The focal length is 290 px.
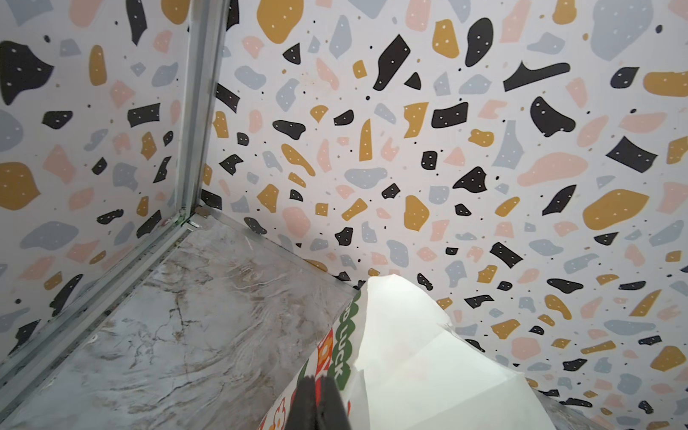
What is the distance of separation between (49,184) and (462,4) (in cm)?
46.1

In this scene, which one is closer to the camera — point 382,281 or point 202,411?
point 382,281

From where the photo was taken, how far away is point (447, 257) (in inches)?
19.76

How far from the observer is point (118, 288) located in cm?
36.7

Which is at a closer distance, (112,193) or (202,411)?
(202,411)

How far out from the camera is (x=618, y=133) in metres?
0.371

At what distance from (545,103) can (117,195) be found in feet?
1.798

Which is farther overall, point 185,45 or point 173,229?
point 173,229

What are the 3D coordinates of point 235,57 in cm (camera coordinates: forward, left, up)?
(39.5, 15.0, 20.0)

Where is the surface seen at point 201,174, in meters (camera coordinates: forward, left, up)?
(0.499, 0.256, 0.066)

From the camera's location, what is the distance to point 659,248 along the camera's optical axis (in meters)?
0.430

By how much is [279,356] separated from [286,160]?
0.280 m

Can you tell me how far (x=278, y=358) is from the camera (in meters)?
0.390

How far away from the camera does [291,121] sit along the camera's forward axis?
0.428 m

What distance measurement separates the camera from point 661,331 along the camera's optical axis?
0.495 meters

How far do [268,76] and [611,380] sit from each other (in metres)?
0.792

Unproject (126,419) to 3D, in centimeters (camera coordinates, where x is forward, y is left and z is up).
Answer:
(27.3, 23.0, -20.2)

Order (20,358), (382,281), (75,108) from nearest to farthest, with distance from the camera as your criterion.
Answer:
(382,281) → (75,108) → (20,358)

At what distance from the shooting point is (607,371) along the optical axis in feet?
1.838

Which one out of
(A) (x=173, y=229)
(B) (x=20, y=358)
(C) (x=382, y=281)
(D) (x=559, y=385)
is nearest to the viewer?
(C) (x=382, y=281)

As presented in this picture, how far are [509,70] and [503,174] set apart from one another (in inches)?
4.89

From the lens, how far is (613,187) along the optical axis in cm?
40.1

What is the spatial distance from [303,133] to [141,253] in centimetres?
31.1
